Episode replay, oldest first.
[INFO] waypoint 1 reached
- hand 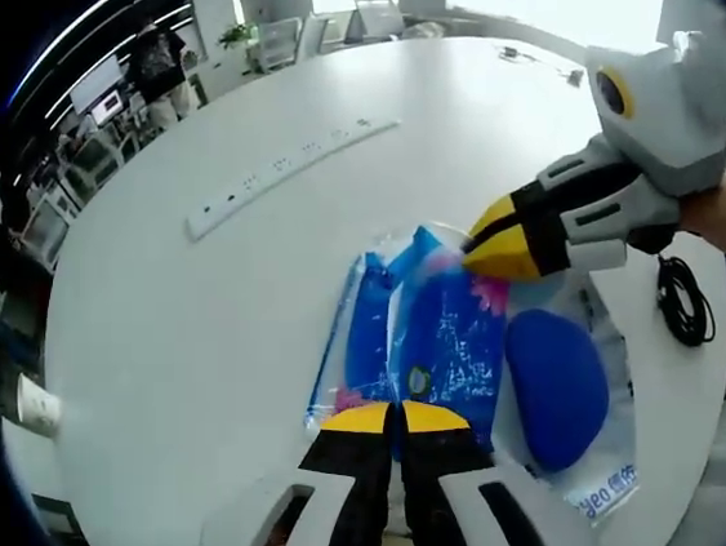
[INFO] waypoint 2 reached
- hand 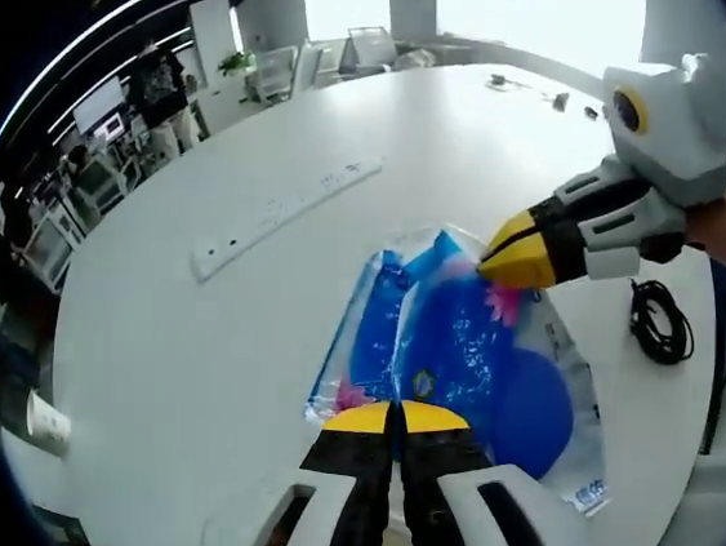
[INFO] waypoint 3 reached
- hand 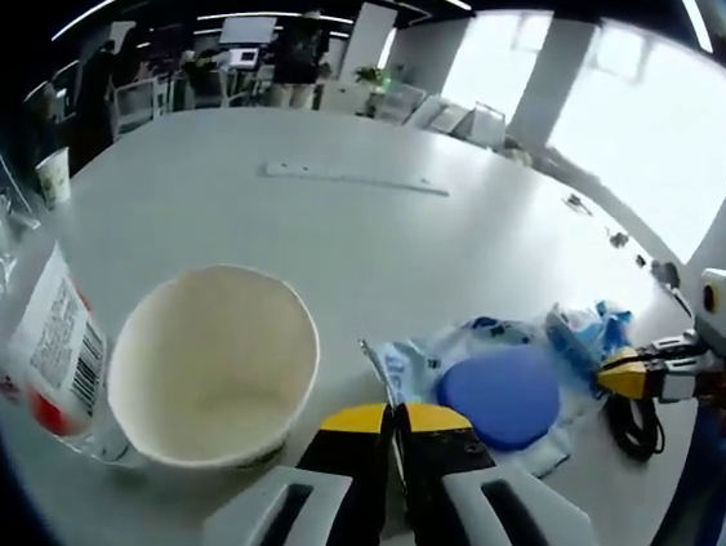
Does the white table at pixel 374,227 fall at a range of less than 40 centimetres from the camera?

yes

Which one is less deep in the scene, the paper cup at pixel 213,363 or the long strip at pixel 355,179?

the paper cup

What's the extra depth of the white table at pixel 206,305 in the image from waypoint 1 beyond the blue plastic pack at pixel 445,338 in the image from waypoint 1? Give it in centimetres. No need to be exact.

approximately 6 centimetres

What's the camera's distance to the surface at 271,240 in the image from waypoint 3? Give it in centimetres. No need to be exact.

approximately 24 centimetres

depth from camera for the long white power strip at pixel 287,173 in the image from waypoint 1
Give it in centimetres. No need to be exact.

approximately 29 centimetres

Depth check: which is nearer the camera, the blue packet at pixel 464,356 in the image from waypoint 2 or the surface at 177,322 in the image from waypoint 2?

the blue packet at pixel 464,356 in the image from waypoint 2

